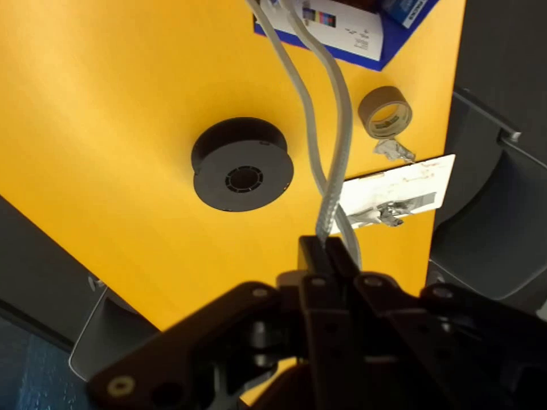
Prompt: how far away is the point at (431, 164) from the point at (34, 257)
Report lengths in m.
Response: 2.373 m

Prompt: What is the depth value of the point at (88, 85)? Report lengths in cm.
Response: 67.7 cm

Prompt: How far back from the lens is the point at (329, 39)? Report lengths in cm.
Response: 46.6 cm

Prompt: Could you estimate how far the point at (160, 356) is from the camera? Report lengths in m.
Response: 0.092 m

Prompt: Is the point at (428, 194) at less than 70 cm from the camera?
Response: No

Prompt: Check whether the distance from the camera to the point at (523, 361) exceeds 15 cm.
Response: No

